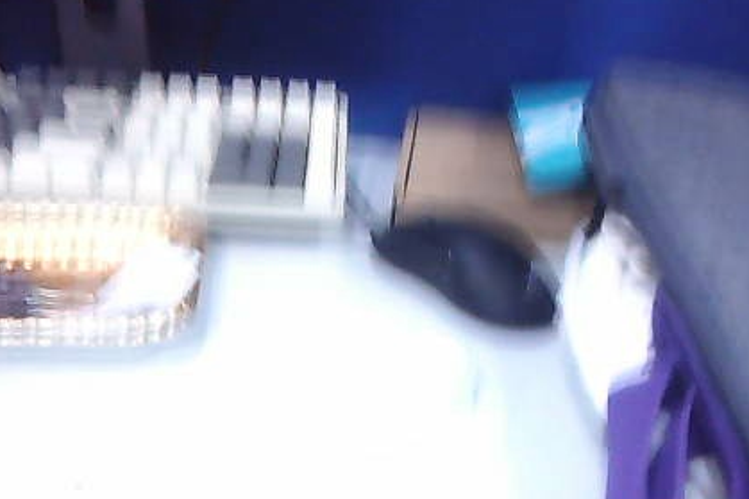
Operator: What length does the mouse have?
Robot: Measured along its longest side, the mouse is about 10 cm.
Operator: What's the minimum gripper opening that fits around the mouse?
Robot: A grasp on the mouse requires a jaw opening of about 5 cm.
